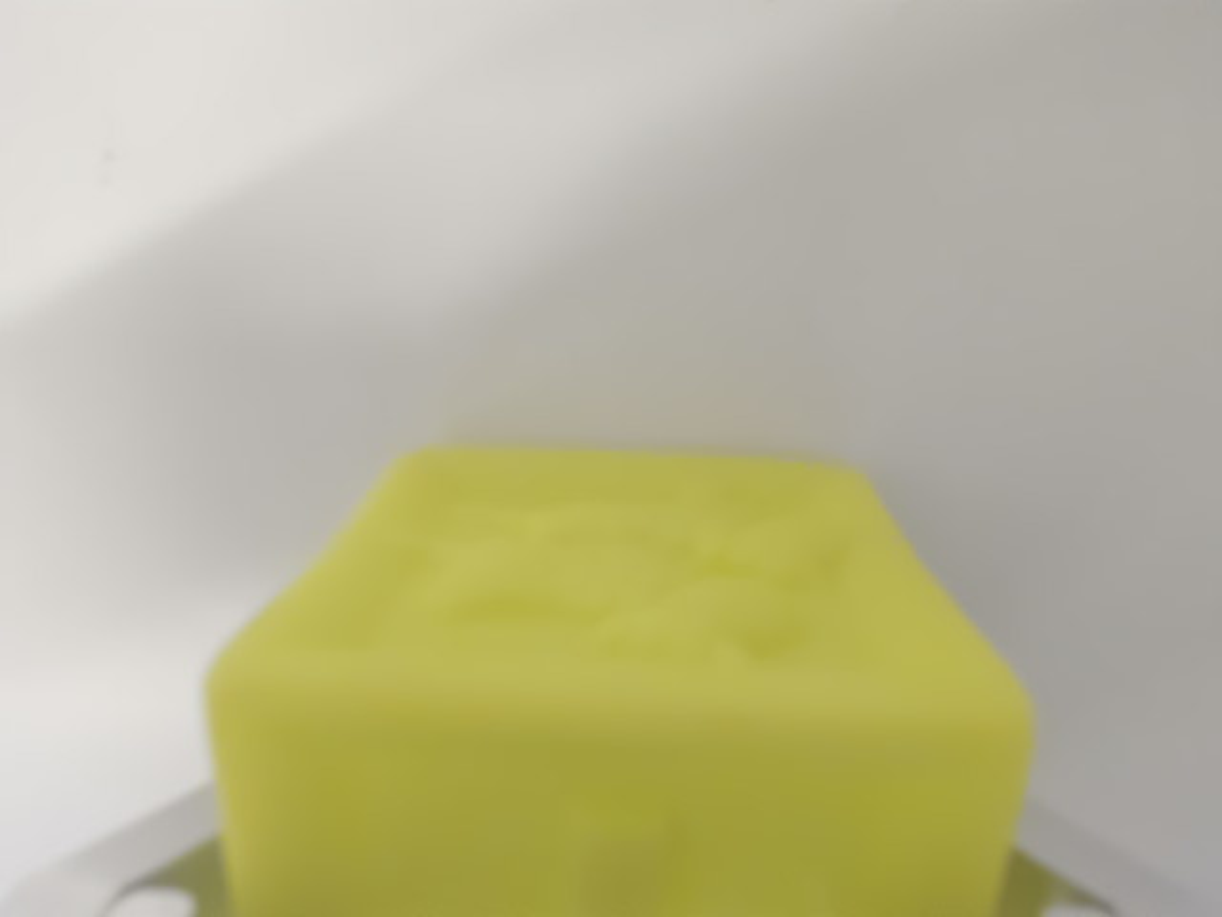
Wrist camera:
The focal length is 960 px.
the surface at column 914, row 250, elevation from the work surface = 0 millimetres.
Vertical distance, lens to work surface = 105 millimetres.
